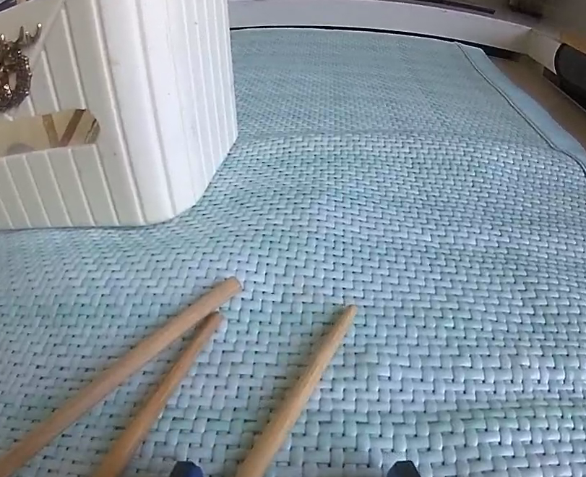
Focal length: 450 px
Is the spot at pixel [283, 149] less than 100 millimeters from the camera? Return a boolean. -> false
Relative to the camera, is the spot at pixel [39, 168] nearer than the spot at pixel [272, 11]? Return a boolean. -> true
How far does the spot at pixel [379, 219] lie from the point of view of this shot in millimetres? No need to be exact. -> The distance from the camera to the spot at pixel [379, 219] comes out to 220 millimeters.
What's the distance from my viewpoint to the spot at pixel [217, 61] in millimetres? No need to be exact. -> The distance from the camera to the spot at pixel [217, 61] is 239 millimeters.
